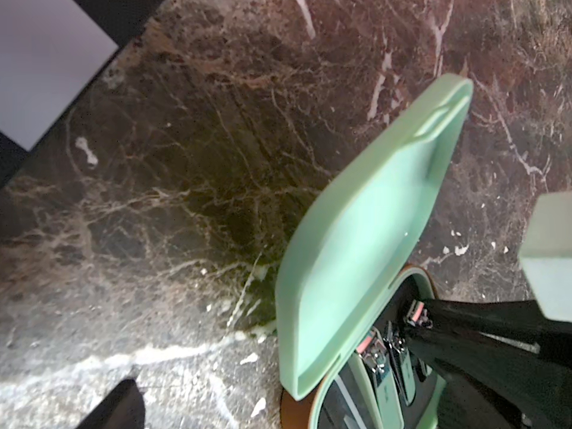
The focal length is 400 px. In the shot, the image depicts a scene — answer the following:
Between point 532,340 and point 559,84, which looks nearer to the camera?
point 532,340

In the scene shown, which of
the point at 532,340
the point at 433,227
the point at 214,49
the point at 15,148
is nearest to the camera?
the point at 15,148

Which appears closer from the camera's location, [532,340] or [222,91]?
[222,91]

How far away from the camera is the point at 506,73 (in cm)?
31.7

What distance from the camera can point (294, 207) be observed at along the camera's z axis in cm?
18.3

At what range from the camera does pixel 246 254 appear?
6.62 inches

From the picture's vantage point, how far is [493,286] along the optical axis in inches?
13.55

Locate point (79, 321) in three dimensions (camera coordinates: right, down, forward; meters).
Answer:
(-0.064, 0.030, 0.129)

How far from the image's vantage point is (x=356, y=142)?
20.6cm

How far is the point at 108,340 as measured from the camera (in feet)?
0.447

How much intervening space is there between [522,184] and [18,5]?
0.391 m

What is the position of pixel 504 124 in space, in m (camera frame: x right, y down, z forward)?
(0.181, -0.071, 0.325)

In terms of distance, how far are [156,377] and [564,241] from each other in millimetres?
139

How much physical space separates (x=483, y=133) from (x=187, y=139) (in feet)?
0.806

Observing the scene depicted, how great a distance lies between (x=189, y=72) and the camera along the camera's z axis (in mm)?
140

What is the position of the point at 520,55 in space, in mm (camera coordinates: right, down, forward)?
(202, -129, 331)

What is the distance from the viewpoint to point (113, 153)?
0.128 m

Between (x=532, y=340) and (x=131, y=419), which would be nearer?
(x=131, y=419)

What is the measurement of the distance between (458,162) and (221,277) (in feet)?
0.650

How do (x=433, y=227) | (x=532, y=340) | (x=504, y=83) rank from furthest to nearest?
(x=504, y=83), (x=433, y=227), (x=532, y=340)

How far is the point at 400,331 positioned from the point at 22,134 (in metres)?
0.188

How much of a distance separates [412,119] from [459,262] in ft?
0.664

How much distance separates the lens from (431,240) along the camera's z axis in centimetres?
26.7
